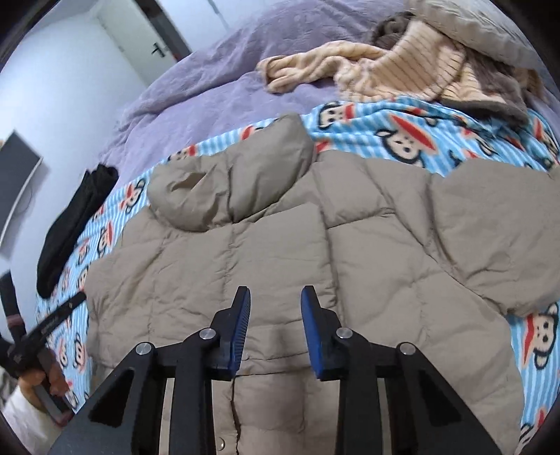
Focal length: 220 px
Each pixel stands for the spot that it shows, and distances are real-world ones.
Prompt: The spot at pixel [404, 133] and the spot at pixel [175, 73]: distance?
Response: ~80.2 centimeters

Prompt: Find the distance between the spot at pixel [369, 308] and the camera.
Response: ~15.0 centimeters

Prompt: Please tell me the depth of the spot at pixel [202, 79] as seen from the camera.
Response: ~56.6 centimeters

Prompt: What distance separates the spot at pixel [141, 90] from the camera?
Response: ~176.9 centimeters

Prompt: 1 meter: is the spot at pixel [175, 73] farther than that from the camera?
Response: No

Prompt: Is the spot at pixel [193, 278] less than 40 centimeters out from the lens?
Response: Yes

